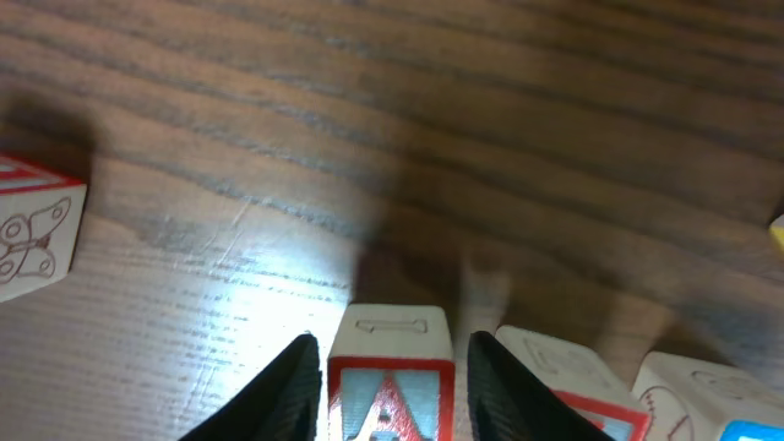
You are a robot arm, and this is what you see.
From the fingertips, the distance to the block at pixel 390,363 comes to 0.4 inches.
